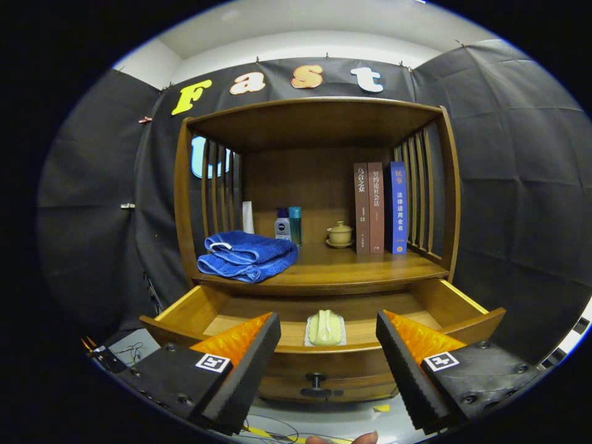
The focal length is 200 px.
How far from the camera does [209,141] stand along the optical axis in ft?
1.564

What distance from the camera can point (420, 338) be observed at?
0.077 meters

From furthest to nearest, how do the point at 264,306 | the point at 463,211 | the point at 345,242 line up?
the point at 463,211, the point at 345,242, the point at 264,306

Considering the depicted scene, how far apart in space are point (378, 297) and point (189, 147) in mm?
598

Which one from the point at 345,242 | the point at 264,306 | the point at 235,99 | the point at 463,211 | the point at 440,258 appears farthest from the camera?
the point at 235,99

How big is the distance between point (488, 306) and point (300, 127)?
115.8 centimetres

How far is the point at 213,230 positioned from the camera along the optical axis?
1.671 ft

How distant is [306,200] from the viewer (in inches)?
27.25

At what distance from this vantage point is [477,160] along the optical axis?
615 mm

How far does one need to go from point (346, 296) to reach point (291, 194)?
42.3cm

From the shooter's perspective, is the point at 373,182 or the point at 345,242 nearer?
the point at 373,182

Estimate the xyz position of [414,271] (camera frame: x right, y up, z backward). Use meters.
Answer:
(0.238, -0.114, -0.347)

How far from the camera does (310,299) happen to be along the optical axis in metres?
0.464

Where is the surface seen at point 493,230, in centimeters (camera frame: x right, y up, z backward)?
(85.4, -3.0, -56.7)

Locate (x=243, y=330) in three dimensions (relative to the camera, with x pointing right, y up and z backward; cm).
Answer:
(-3.7, -7.8, -10.9)

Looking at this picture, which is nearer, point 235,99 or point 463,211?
point 463,211

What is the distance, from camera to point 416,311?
0.339m

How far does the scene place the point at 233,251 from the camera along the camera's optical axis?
431mm

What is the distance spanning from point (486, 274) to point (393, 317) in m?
0.954

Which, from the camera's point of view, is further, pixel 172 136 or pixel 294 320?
pixel 172 136

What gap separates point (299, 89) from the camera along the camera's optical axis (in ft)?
3.343

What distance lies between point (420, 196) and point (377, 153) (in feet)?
0.952

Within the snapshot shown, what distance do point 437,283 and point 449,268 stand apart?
4.3cm
